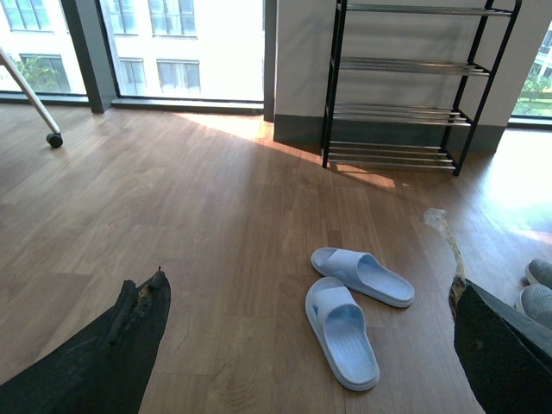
**Question:** Estimate how far from the lens the point at (55, 222) is. Measure in cm. Number only.
**Answer:** 97.9

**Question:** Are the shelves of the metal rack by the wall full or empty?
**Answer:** Empty

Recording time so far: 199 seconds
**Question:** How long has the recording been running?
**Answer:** The recording has been running for 199 seconds.

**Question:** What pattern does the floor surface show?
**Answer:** The floor has a wood-grain pattern laid out in planks.

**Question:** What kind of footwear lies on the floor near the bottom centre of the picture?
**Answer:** Light blue slide sandals

